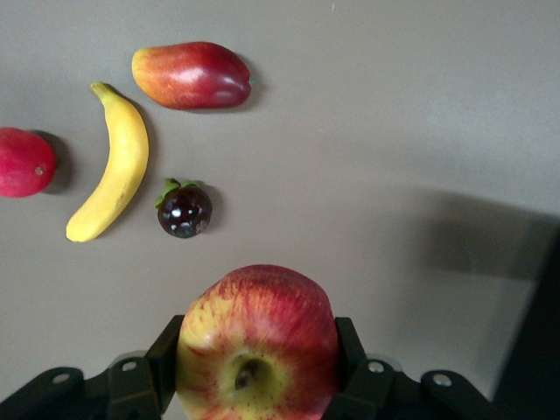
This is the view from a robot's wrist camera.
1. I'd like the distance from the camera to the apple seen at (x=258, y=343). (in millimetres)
~126 mm.
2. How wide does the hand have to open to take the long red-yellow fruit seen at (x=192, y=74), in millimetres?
~62 mm.
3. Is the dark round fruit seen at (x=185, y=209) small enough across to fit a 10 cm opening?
Yes.
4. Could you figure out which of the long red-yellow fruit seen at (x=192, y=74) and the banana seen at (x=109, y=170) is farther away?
The banana.
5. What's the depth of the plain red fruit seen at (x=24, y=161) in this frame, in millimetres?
~354 mm.
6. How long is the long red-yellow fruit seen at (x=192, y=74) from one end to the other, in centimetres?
~11.5 cm.
